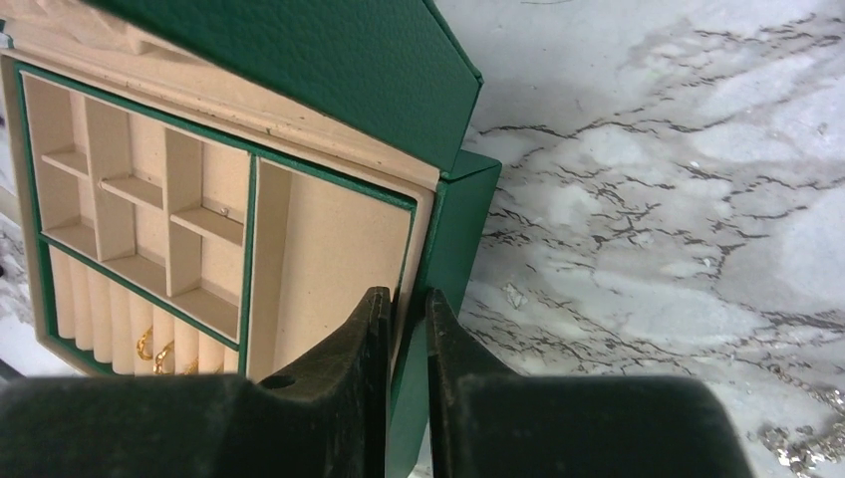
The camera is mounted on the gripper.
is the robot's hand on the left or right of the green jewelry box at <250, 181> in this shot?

right

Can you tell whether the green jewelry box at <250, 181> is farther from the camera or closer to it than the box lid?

farther

